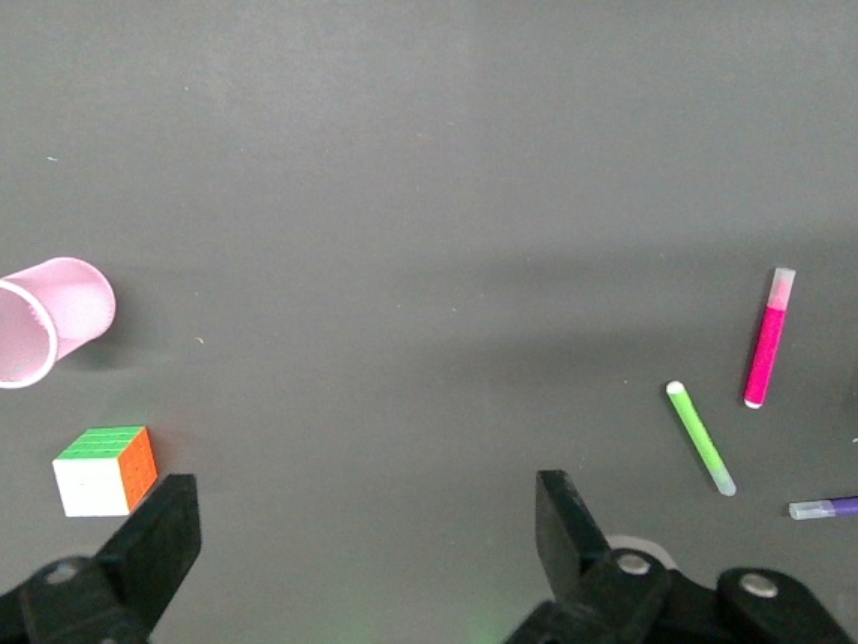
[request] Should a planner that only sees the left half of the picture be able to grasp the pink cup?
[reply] yes
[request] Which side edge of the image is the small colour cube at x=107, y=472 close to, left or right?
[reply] left
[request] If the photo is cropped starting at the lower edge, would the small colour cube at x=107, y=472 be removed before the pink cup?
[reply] yes
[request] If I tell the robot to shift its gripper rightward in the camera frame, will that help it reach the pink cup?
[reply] no
